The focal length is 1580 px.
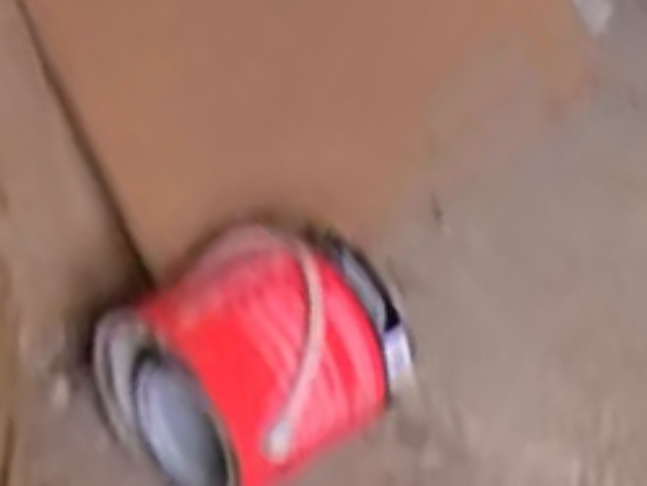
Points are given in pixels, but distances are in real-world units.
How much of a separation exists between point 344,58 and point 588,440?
1.406 ft

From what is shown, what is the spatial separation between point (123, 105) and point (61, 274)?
137 mm

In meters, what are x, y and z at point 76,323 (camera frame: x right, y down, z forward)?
(-0.189, 0.062, 1.256)

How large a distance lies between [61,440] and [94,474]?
0.033 metres

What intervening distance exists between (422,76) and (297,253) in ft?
1.143

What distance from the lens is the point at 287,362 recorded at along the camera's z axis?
1.037 meters

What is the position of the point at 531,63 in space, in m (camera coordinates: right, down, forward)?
(0.192, -0.167, 1.451)

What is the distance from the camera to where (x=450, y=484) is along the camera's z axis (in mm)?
1088

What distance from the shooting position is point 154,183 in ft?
4.085

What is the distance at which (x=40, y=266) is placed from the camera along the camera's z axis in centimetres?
121.8

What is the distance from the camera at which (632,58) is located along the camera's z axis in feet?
4.871

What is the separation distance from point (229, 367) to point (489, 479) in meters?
0.199

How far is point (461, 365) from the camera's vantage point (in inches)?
45.47

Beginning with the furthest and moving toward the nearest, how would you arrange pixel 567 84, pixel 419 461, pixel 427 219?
1. pixel 567 84
2. pixel 427 219
3. pixel 419 461

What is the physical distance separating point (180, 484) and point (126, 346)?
0.345ft

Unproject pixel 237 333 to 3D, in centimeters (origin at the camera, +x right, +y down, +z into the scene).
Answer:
(-5.5, 5.9, 104.4)

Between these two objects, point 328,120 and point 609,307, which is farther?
point 328,120

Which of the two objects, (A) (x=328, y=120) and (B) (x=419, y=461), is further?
(A) (x=328, y=120)

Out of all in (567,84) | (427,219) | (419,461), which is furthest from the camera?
(567,84)

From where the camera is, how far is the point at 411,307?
119.5cm

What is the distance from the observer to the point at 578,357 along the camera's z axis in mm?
1143

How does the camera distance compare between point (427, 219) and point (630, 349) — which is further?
point (427, 219)

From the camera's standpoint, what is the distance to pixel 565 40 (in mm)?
1473
